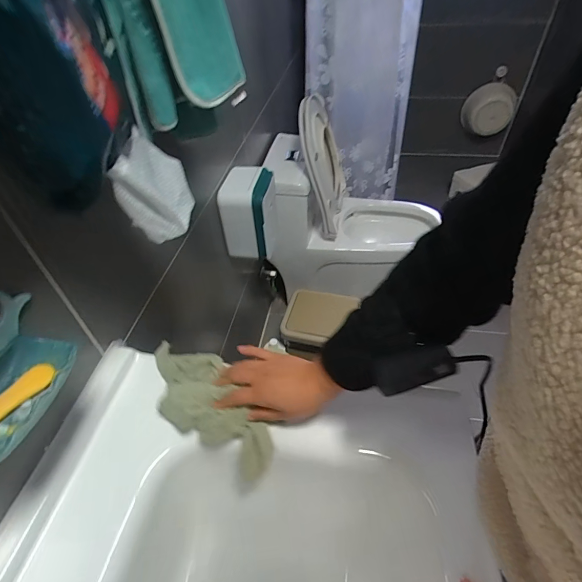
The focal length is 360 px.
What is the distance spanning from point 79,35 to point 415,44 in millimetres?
1539

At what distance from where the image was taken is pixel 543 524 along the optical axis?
23.5 cm

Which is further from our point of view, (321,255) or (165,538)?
(321,255)

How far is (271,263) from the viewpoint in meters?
1.377

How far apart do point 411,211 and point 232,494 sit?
4.573 feet

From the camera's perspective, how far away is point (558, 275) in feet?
0.564

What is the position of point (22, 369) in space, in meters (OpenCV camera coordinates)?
(-0.263, 0.077, 0.355)

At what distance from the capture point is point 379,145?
1626 millimetres

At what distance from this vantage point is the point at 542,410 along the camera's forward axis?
179 mm

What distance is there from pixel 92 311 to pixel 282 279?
93.2 centimetres

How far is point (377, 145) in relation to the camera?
5.330 ft

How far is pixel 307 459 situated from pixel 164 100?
48.7 cm

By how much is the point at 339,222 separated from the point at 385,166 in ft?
1.298

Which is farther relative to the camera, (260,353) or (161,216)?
(260,353)

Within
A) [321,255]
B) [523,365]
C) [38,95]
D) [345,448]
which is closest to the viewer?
[523,365]

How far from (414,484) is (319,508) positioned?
121 mm

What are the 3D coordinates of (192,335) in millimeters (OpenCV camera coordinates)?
(-376, 169, 1377)

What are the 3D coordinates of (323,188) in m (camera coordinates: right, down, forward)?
(0.124, -0.399, 1.402)

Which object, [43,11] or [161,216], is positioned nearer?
[43,11]

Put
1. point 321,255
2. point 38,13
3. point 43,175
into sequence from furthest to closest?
point 321,255 > point 43,175 > point 38,13

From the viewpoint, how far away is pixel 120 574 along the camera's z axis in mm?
399

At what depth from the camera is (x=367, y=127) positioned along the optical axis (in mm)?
1581

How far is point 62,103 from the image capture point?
0.887ft
